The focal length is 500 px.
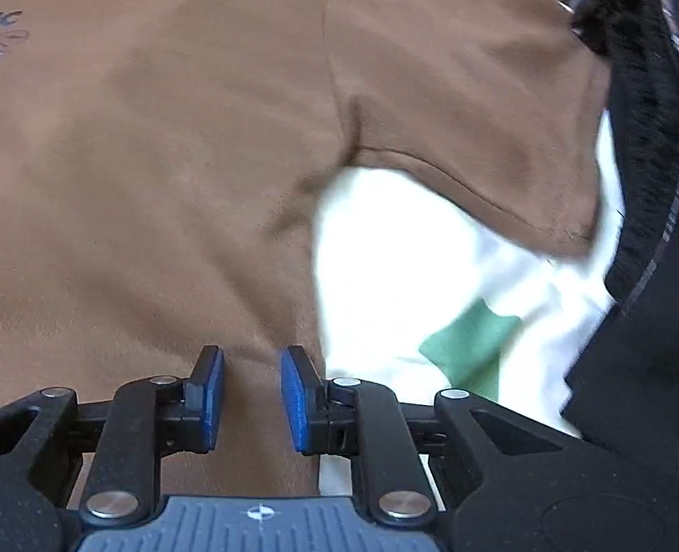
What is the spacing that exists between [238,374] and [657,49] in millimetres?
188

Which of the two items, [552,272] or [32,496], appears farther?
[552,272]

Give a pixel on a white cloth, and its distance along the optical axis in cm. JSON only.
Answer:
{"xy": [409, 271], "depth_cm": 17.9}

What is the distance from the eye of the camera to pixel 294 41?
0.212 metres

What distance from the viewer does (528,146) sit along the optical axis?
206 mm

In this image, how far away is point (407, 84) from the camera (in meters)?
0.210

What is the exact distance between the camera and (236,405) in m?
0.146

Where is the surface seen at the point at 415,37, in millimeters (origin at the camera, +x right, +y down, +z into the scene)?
(41, -117, 223)

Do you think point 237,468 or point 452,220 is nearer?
point 237,468

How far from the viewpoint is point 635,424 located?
5.71 inches

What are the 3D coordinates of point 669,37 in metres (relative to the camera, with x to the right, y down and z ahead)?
(0.120, -0.080, 0.130)

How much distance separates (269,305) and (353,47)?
132 mm

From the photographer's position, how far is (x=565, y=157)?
20.7 cm

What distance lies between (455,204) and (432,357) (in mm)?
66

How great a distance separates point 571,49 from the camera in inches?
9.77

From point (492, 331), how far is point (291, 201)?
0.288ft

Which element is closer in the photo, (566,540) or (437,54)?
(566,540)

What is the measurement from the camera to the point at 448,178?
0.191m
